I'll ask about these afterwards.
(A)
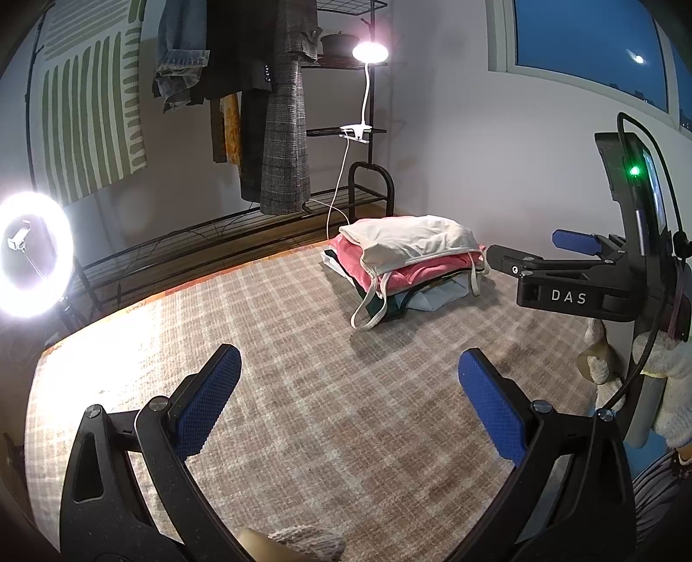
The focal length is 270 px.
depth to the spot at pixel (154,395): 10 inches.
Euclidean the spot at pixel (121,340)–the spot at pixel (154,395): 6 inches.
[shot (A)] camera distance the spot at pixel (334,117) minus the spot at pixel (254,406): 42 inches.
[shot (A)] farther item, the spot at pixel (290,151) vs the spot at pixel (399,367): The spot at pixel (290,151).
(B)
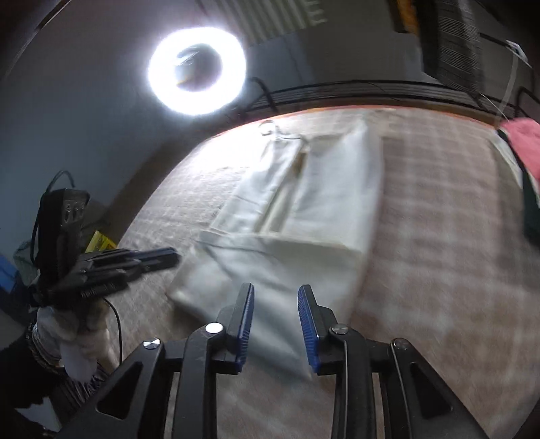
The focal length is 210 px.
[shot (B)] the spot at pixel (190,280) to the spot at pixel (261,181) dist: 6 inches.
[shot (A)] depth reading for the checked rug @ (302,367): 13 inches.
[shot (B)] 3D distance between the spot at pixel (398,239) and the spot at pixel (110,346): 15 inches.
